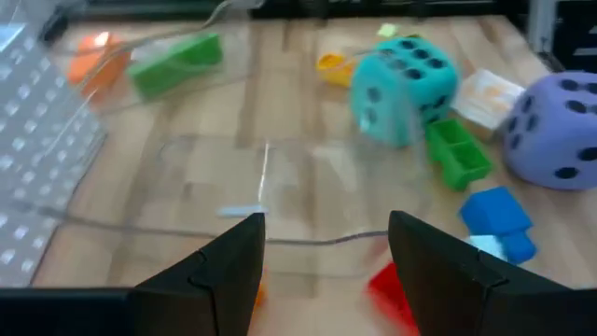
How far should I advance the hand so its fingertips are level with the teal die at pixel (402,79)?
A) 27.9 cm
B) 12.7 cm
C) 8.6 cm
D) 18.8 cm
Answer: D) 18.8 cm
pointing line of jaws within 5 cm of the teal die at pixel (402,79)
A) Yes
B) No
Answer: B) No
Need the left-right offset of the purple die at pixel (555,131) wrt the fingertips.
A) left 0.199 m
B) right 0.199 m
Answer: B) right 0.199 m
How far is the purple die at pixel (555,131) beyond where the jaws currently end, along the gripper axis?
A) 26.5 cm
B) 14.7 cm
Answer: B) 14.7 cm
